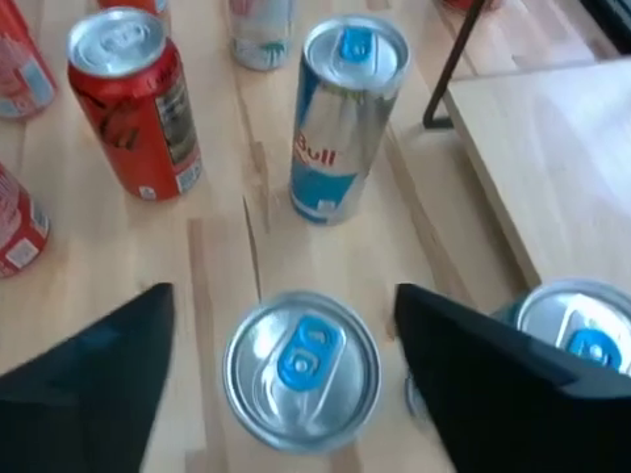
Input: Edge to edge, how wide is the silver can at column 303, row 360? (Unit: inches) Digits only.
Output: 2.0
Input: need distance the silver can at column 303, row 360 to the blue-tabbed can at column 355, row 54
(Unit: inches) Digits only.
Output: 5.8
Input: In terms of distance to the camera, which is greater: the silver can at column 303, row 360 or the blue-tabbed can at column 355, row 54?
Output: blue-tabbed can
